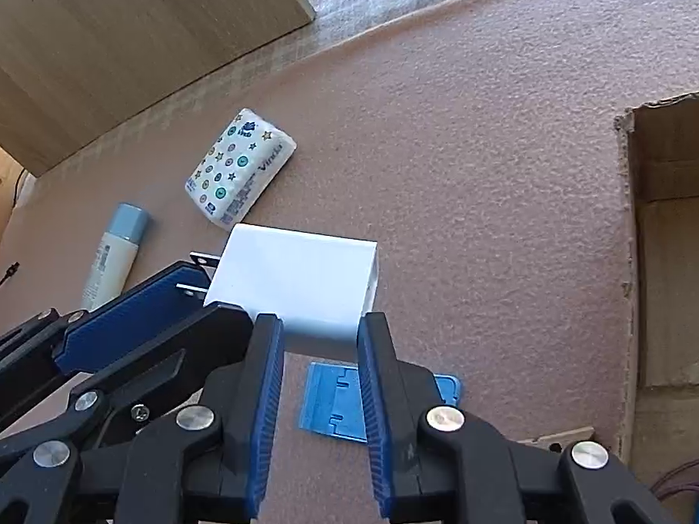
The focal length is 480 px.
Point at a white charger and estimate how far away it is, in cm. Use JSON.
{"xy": [314, 280], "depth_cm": 13.1}
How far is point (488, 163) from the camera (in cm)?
23.2
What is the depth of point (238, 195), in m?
0.308
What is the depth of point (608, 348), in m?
0.160
